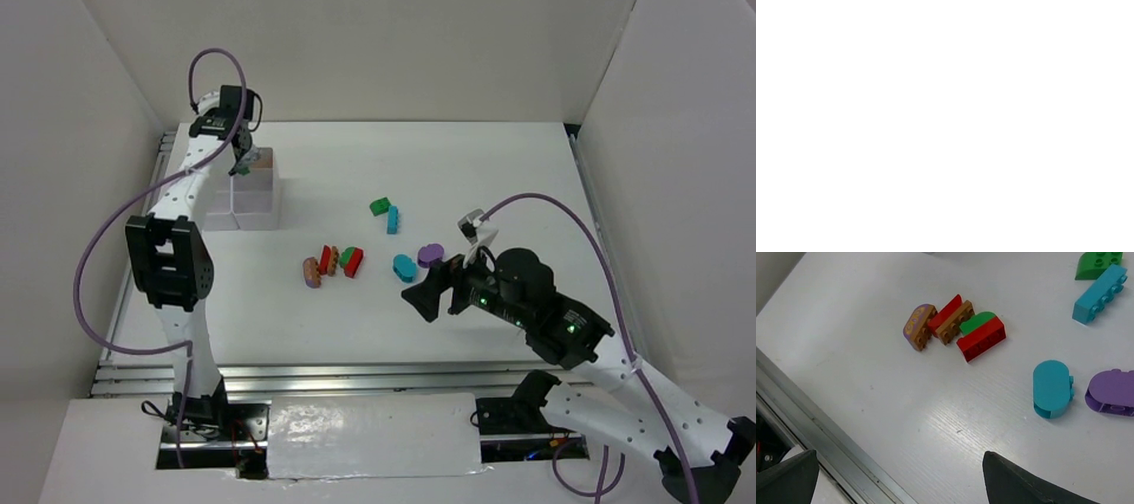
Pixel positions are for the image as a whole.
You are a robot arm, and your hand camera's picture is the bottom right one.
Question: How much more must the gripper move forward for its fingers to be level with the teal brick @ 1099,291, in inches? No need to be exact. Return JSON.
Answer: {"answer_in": 10}

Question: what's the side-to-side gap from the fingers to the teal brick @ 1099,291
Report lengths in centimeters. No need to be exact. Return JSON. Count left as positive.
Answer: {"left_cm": -23}

